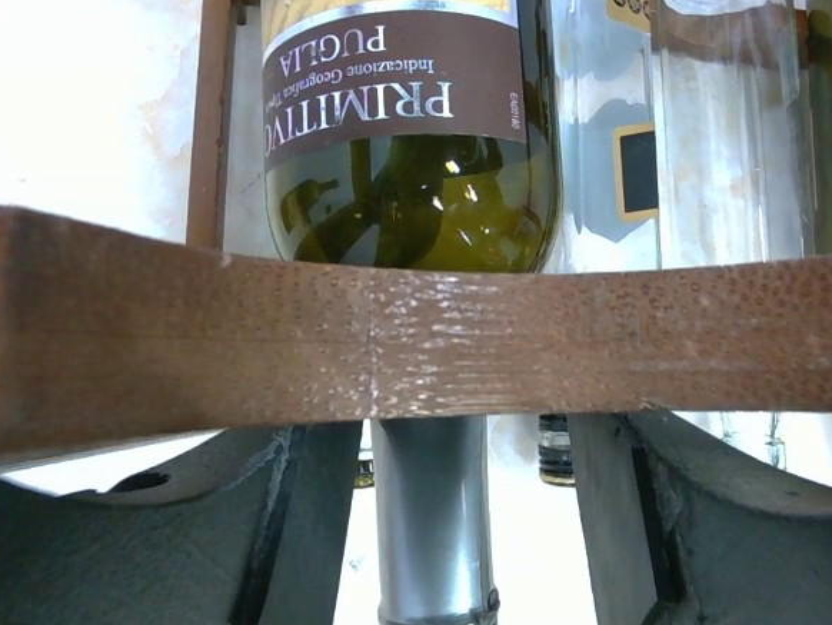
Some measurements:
Moving straight along its axis, the tool tip reaches the level of the green wine bottle at (406,113) after 22mm.
The TCP must translate sideways to align with the green wine bottle at (406,113), by 11mm to the left.
